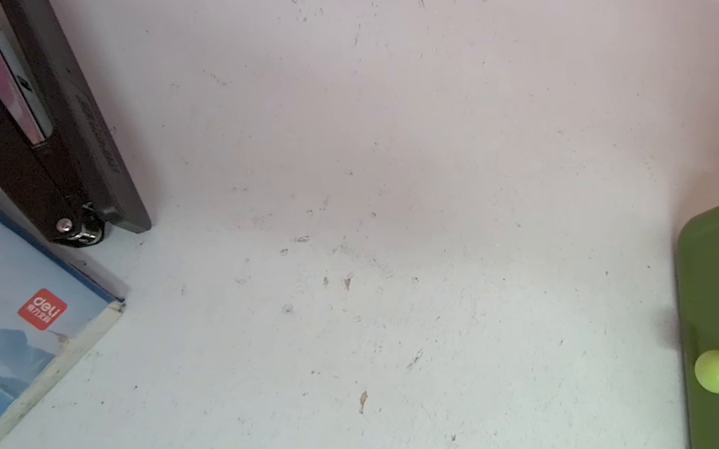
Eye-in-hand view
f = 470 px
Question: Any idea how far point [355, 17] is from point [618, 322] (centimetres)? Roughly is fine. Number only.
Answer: 27

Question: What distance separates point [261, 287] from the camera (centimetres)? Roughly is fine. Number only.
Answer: 28

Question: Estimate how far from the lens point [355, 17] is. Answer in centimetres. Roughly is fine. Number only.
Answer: 33

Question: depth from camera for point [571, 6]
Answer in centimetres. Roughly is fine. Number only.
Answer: 35

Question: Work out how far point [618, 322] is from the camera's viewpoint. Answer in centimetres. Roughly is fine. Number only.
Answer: 29

